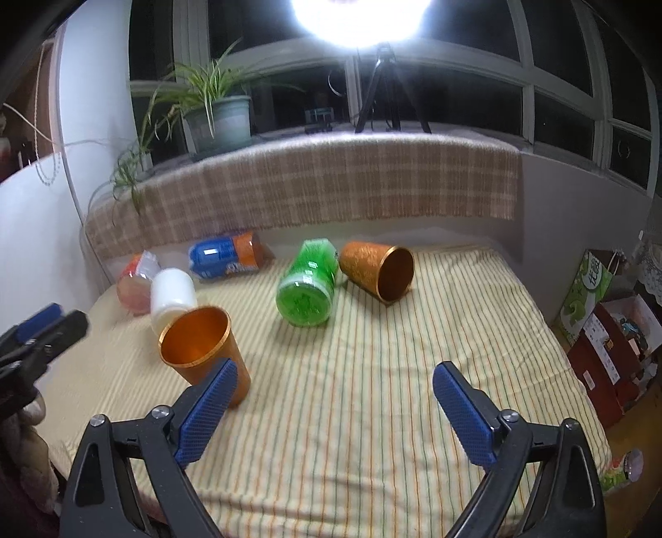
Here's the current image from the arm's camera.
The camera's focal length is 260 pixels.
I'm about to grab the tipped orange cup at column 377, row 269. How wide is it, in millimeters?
Around 64 millimeters across.
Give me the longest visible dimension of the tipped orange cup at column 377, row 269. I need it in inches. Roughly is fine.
close to 4 inches
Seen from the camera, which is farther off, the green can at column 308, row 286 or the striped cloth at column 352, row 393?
Probably the green can.
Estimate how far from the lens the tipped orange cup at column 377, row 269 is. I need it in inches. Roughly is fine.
About 11 inches.
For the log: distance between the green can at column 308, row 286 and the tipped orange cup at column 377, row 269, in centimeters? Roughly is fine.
Somewhere around 8 centimeters.
